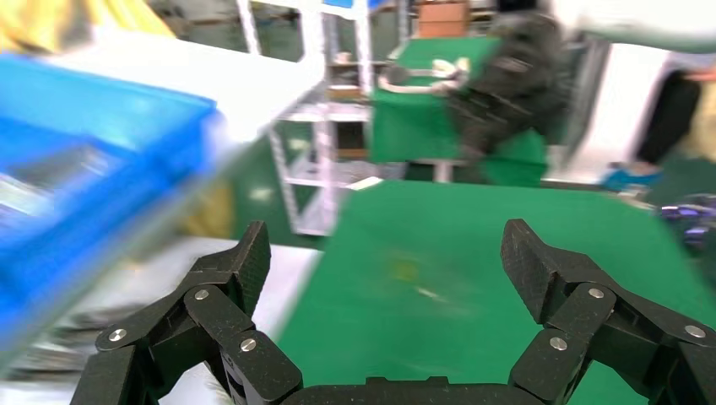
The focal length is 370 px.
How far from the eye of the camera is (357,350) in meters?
0.48

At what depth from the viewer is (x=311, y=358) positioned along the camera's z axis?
477 mm

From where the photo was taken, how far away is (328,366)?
465mm

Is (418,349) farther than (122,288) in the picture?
No

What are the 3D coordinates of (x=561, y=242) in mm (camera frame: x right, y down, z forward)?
(352, 62, 635)

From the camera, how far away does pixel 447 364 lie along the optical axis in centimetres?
45.6

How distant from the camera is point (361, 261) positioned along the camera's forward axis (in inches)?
24.85

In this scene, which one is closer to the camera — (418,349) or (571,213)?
(418,349)

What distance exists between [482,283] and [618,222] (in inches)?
12.46

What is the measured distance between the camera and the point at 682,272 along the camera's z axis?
55.7 cm

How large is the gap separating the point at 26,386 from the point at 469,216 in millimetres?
819

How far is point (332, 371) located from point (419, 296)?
173 mm

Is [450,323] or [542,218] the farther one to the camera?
[542,218]

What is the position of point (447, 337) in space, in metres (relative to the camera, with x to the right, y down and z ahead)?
(0.118, 0.174, 0.491)

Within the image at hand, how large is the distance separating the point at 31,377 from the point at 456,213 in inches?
31.45

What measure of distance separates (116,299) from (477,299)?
2.330 ft

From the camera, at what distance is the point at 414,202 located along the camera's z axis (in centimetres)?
77.6

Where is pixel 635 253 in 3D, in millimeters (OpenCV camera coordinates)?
(453, 76, 597)

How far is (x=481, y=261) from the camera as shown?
23.98 inches

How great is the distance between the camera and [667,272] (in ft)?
1.83

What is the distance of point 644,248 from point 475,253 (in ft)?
0.91
